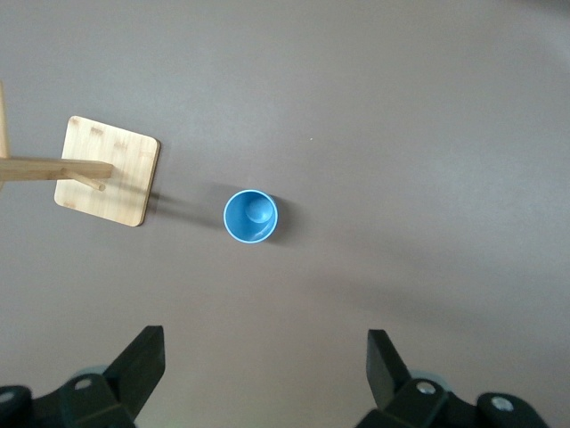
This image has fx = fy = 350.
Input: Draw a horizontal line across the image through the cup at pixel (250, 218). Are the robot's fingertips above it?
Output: No.
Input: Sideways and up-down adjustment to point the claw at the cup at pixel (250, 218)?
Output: Translate 5.5 cm left and 2.3 cm up.
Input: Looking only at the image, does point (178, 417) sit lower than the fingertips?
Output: Yes.
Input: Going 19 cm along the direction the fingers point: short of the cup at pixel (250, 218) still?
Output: Yes.
